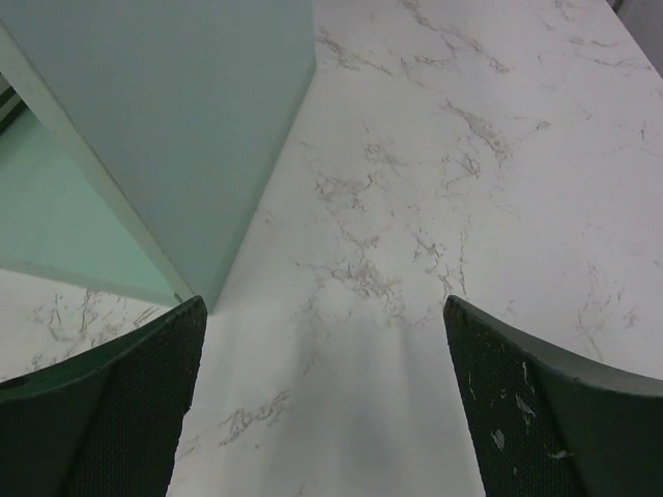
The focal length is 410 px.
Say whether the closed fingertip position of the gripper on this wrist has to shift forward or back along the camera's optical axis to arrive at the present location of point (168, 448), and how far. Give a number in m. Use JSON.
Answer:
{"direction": "back", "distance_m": 0.036}

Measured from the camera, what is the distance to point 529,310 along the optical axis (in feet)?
0.743

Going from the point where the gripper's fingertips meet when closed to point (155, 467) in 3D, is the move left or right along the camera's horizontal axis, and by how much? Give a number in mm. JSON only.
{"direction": "left", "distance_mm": 43}

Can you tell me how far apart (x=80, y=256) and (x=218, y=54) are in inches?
5.28

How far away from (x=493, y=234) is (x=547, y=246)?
3.3 centimetres

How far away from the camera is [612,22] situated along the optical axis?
0.378m

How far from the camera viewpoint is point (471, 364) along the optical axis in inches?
4.78

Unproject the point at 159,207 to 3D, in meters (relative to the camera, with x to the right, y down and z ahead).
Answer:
(-0.068, -0.017, 0.161)

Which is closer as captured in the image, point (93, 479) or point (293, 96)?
point (93, 479)

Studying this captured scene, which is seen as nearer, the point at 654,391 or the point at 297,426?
the point at 654,391

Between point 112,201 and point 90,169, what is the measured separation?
0.016 metres

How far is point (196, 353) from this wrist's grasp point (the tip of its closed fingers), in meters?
0.047

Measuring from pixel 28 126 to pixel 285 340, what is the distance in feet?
0.780

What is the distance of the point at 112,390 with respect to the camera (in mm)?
85

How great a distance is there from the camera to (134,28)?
0.127 meters

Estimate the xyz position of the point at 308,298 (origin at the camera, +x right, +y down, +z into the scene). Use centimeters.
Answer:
(-1.2, 2.8, 23.3)

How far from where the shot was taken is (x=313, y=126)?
1.021ft

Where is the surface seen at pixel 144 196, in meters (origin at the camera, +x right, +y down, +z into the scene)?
(-0.069, -0.020, 0.151)

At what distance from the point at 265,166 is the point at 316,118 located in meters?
0.072

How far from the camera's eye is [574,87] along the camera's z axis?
0.329 meters

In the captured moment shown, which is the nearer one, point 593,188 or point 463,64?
point 593,188

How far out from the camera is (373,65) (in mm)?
350

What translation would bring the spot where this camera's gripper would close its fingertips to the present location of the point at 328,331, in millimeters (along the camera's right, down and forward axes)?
(2, 24, 73)

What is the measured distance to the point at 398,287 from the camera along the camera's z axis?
0.236 metres

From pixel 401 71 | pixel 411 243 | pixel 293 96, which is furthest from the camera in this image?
pixel 401 71

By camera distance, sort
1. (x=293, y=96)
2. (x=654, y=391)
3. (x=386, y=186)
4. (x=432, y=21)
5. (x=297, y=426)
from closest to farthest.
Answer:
(x=654, y=391)
(x=297, y=426)
(x=386, y=186)
(x=293, y=96)
(x=432, y=21)

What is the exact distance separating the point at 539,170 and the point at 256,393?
23.8cm
